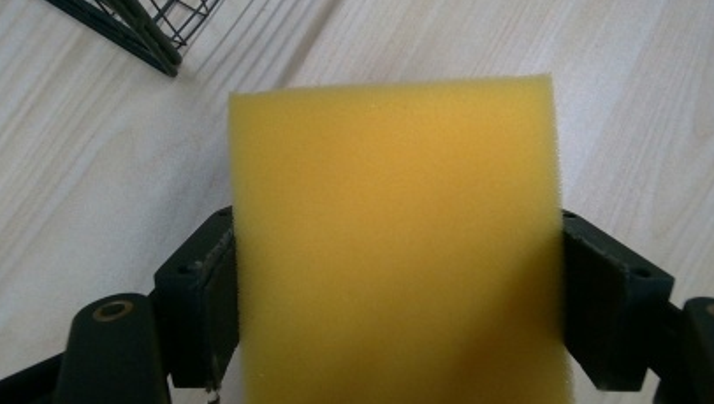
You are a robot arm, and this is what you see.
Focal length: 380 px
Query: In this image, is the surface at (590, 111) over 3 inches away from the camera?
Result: yes
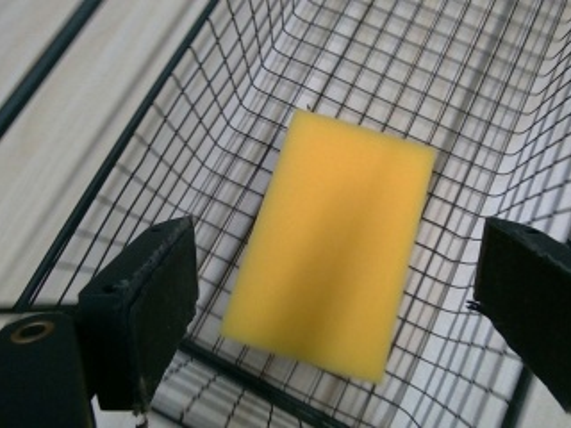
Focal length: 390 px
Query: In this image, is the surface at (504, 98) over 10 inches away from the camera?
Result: no
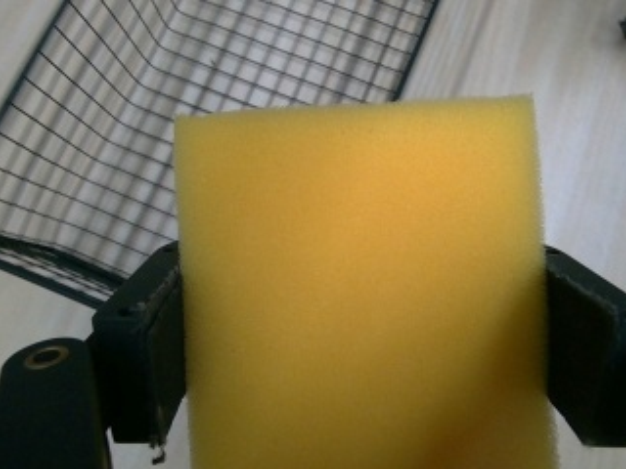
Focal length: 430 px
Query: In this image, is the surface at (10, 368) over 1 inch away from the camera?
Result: yes
